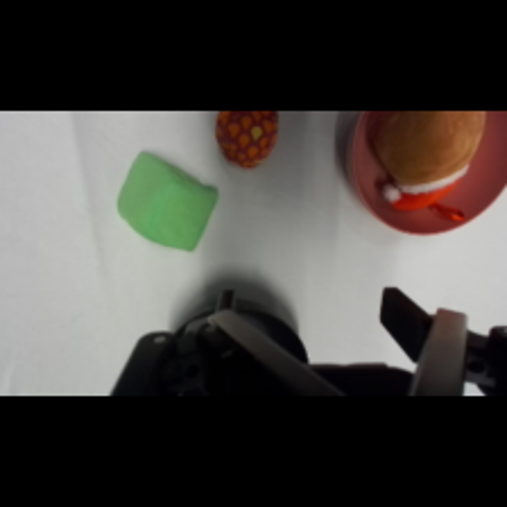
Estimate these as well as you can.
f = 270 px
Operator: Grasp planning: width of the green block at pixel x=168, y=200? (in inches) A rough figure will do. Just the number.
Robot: 4
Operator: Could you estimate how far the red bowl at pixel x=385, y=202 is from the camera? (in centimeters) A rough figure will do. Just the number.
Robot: 33
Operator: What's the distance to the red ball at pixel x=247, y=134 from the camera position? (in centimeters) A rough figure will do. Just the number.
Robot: 26
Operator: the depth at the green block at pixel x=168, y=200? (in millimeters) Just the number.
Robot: 285
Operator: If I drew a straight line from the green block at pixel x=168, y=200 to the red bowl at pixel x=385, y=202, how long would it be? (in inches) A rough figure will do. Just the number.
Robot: 10
